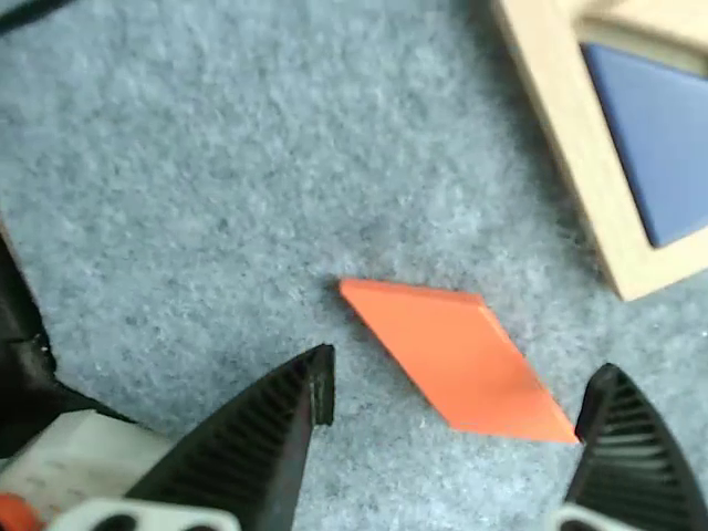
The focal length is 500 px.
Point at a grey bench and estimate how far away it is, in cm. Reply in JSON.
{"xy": [222, 165], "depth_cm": 11.0}
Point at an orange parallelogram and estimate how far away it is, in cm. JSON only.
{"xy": [454, 354], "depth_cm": 11.8}
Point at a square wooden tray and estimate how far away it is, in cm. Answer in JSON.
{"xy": [564, 145], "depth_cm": 10.3}
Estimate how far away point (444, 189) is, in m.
0.112
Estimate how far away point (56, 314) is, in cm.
12.3
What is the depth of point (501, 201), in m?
0.114
